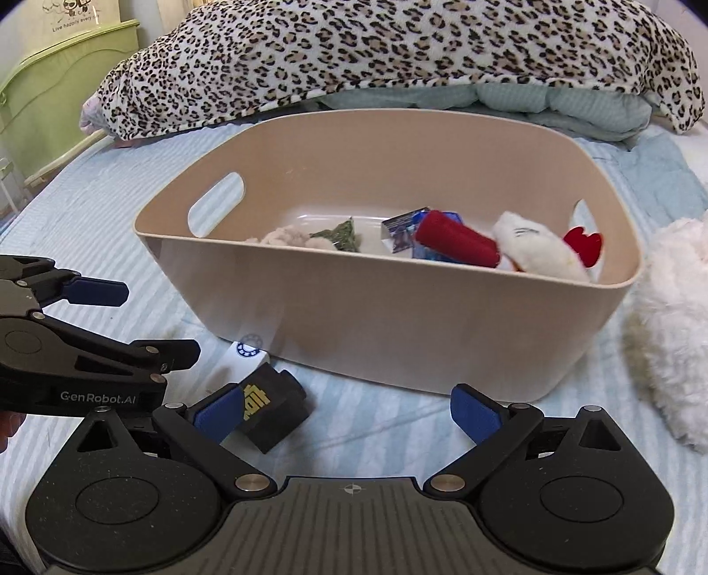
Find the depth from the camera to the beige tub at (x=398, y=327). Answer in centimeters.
Looks like 14.6 cm.
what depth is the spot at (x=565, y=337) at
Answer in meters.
0.122 m or so.
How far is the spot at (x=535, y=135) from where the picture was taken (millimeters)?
The spot at (x=535, y=135) sits about 213 mm away.
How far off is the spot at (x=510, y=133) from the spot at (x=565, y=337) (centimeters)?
roughly 19.2 cm
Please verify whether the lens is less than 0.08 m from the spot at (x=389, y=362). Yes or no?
no
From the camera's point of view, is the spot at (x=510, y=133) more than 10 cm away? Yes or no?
yes
